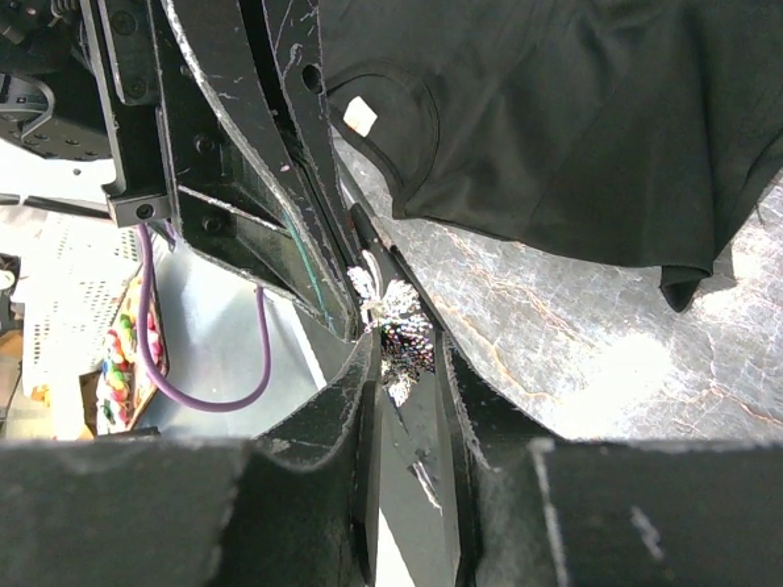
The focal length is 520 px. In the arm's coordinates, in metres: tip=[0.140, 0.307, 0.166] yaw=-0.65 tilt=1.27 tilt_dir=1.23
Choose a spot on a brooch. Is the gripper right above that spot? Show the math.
Brooch: at (387, 306)
Spot straight below the gripper: (411, 344)
Error right in the image: about 0.001 m
Error up in the image: about 0.010 m
Image right, in the arm's axes = (cos(yaw), sin(yaw)) = (cos(-0.65), sin(-0.65)) = (0.796, -0.605)
Image up, in the arm's axes = (-sin(yaw), cos(yaw)) = (0.605, 0.796)
Move = error right * image right + error up * image up = 0.001 * (0.796, -0.605) + 0.010 * (0.605, 0.796) = (0.007, 0.007) m
Goal = tip + move = (0.140, 0.307) + (0.007, 0.007) = (0.147, 0.314) m
Length of the move = sqrt(0.007^2 + 0.007^2) = 0.010 m
Lined up (within 0.02 m)? 0.010 < 0.02, so yes
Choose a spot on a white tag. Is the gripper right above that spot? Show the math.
White tag: at (358, 115)
Spot straight below the gripper: (411, 344)
Error right in the image: about -0.209 m
Error up in the image: about 0.235 m
Image right, in the arm's axes = (cos(yaw), sin(yaw)) = (cos(-0.65), sin(-0.65)) = (0.796, -0.605)
Image up, in the arm's axes = (-sin(yaw), cos(yaw)) = (0.605, 0.796)
Move = error right * image right + error up * image up = -0.209 * (0.796, -0.605) + 0.235 * (0.605, 0.796) = (-0.024, 0.314) m
Goal = tip + move = (0.140, 0.307) + (-0.024, 0.314) = (0.116, 0.621) m
Length of the move = sqrt((-0.024)^2 + 0.314^2) = 0.315 m
Lined up (within 0.02 m)? 0.315 >= 0.02, so no
